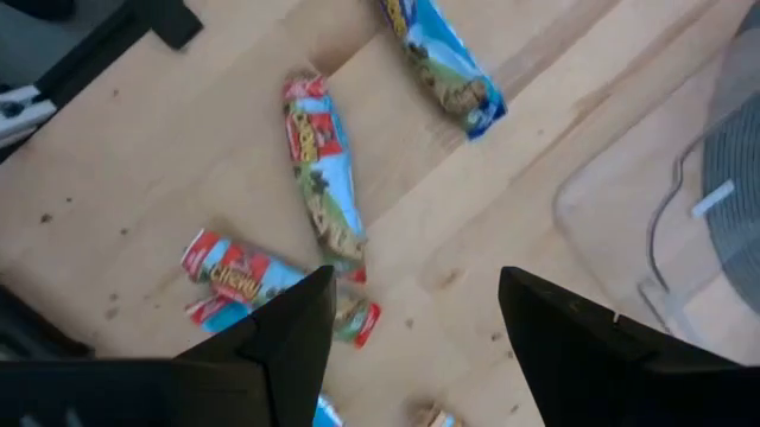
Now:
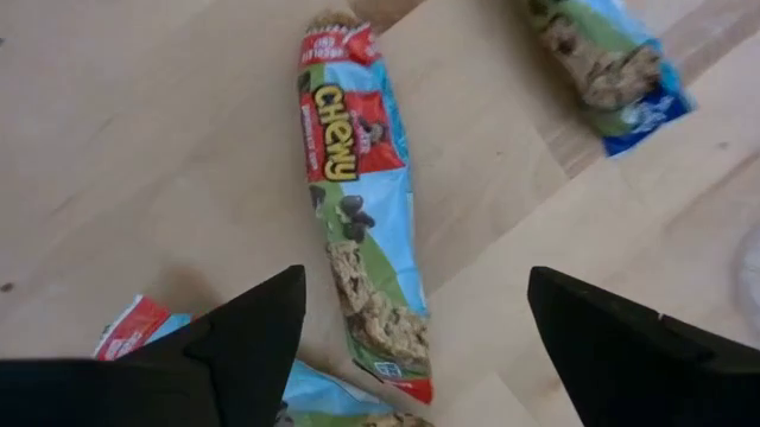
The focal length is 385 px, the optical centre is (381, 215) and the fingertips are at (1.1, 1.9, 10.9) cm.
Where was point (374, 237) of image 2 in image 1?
[329, 192]
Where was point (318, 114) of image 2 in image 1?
[295, 126]
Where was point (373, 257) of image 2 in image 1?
[329, 203]
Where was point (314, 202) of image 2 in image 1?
[295, 174]
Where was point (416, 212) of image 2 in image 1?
[354, 177]
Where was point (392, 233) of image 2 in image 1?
[339, 189]
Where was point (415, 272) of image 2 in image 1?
[354, 211]
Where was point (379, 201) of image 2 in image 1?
[331, 172]
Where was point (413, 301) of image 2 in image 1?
[354, 228]
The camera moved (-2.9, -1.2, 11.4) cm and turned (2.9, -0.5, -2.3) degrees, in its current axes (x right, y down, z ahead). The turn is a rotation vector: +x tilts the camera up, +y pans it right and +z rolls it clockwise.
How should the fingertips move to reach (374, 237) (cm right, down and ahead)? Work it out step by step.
In image 1: (329, 192)
Lens distortion: small
With the camera's turn undone = (329, 192) rotated by (-2.9, 0.5, 2.3) degrees = (333, 210)
Disparity in x = 333 − 374 = -41 px
Pixels from centre = 333 − 381 = -48 px
Depth = (focal length × move right − pixels from centre × move ahead) ÷ disparity = (385 × (-2.9) − (-48) × 11.4) ÷ (-41) = (-1116.5 − (-547.2)) ÷ (-41) = -569.3 ÷ (-41) = 13.9 cm
Right of the camera = (x − centre x) × depth ÷ focal length = (374 − 381) × 13.9 ÷ 385 = -0.3 cm
Down from the camera = (y − centre y) × depth ÷ focal length = (237 − 215) × 13.9 ÷ 385 = 0.8 cm
Offset = (right, down, depth) − fingertips = (-0.3, 0.8, 13.9) − (1.1, 1.9, 10.9) = (-1.4, -1.1, 3.0) cm
Between the fingers? no
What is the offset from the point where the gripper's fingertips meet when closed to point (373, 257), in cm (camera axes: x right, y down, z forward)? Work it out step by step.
In image 1: (329, 203)
Lens distortion: small
With the camera's turn undone = (329, 203) rotated by (-2.9, 0.5, 2.3) degrees = (333, 220)
Disparity in x = 333 − 373 = -40 px
Pixels from centre = 333 − 381 = -48 px
Depth = (focal length × move right − pixels from centre × move ahead) ÷ disparity = (385 × (-2.9) − (-48) × 11.4) ÷ (-40) = (-1116.5 − (-547.2)) ÷ (-40) = -569.3 ÷ (-40) = 14.2 cm
Right of the camera = (x − centre x) × depth ÷ focal length = (373 − 381) × 14.2 ÷ 385 = -0.3 cm
Down from the camera = (y − centre y) × depth ÷ focal length = (257 − 215) × 14.2 ÷ 385 = 1.5 cm
Offset = (right, down, depth) − fingertips = (-0.3, 1.5, 14.2) − (1.1, 1.9, 10.9) = (-1.4, -0.4, 3.3) cm
Between the fingers? no
